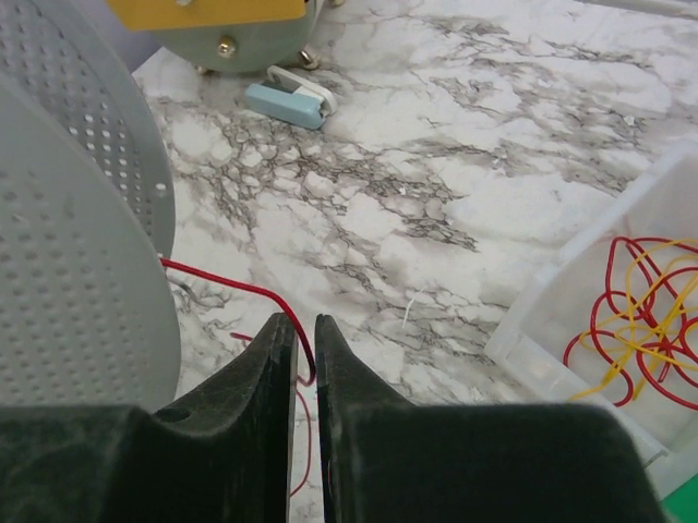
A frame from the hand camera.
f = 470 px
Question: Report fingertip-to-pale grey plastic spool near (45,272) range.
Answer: approx. 7.9 cm

